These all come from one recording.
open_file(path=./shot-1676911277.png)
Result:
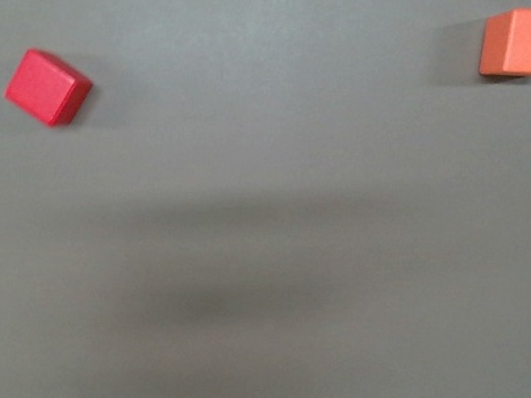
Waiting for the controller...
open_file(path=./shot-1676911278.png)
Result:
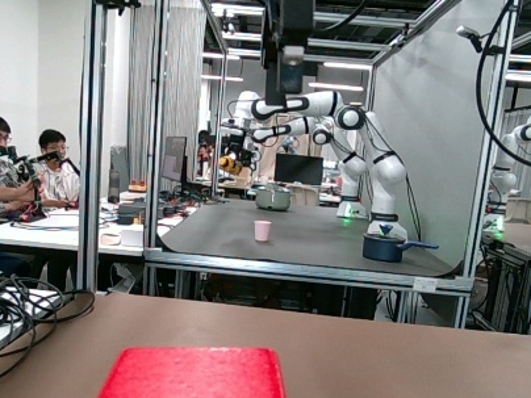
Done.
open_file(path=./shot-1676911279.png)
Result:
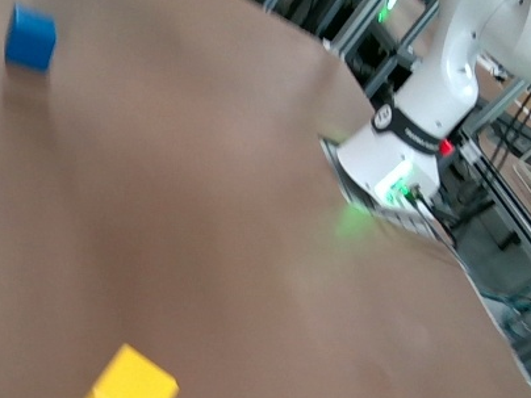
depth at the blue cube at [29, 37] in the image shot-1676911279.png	0.602 m
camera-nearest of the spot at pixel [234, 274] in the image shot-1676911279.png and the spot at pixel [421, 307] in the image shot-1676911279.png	the spot at pixel [234, 274] in the image shot-1676911279.png
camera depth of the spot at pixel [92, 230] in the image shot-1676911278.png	1.345 m
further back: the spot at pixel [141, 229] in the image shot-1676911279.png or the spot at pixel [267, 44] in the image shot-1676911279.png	the spot at pixel [267, 44] in the image shot-1676911279.png
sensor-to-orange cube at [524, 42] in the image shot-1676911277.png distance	0.451 m
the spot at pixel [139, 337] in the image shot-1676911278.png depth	1.039 m
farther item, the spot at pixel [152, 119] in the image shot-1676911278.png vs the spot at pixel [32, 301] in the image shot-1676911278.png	the spot at pixel [152, 119] in the image shot-1676911278.png
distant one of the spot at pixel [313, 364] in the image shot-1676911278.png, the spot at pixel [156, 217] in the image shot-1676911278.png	the spot at pixel [156, 217] in the image shot-1676911278.png
